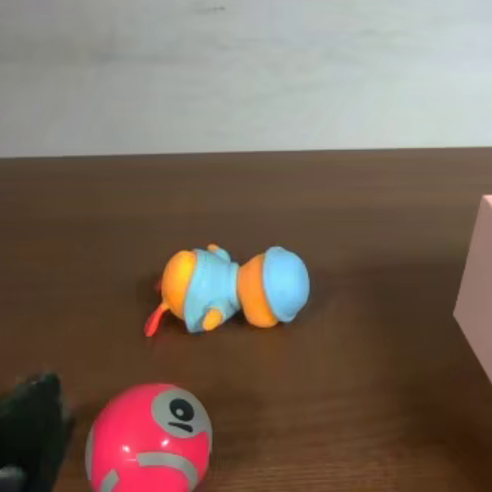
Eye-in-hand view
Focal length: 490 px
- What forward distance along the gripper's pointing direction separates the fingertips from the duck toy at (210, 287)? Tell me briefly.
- Approx. 210 millimetres.
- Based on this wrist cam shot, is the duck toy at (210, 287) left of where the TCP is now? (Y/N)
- Y.
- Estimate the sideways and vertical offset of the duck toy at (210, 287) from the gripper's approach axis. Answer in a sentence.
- It's 64 millimetres left and 114 millimetres down in the gripper's frame.
